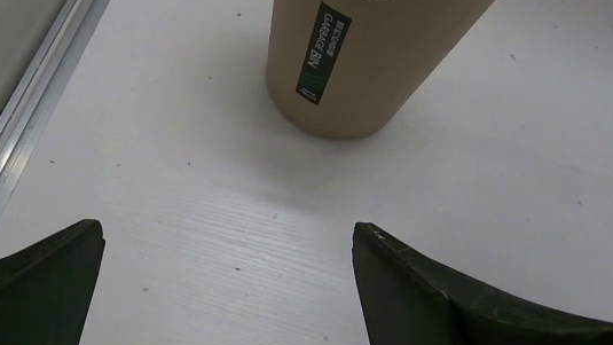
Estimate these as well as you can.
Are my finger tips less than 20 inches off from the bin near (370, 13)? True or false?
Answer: true
